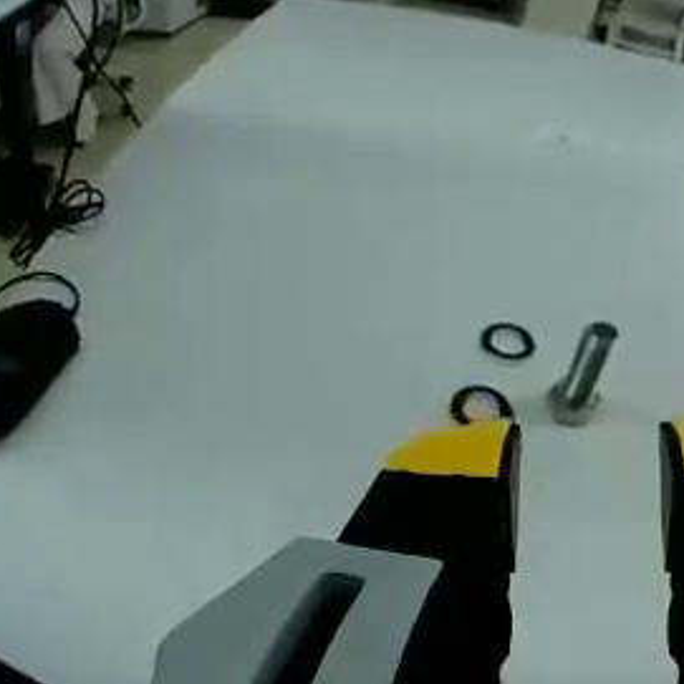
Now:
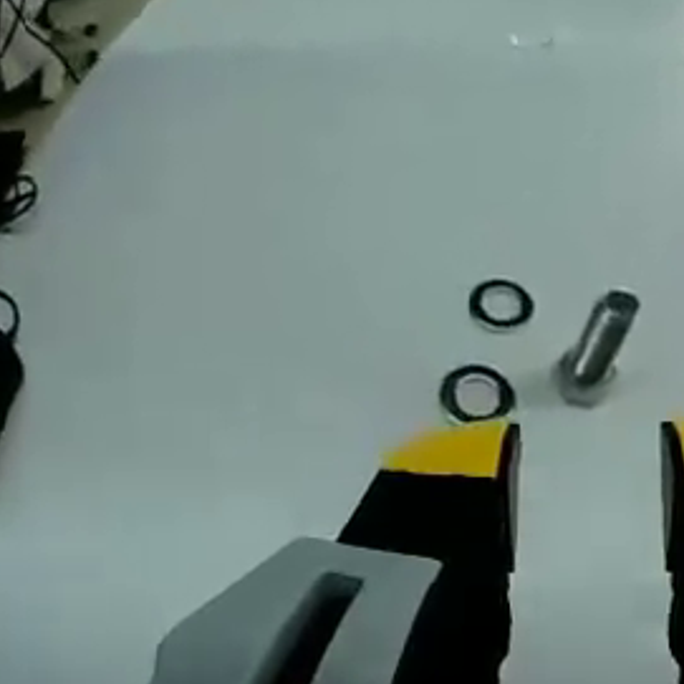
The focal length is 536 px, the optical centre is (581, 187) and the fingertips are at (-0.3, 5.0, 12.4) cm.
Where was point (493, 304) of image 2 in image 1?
[501, 341]
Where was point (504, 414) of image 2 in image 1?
[504, 421]
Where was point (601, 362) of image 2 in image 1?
[587, 385]
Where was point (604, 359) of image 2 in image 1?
[589, 382]
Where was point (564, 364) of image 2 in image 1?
[556, 390]
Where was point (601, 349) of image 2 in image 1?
[587, 372]
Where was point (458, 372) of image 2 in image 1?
[465, 390]
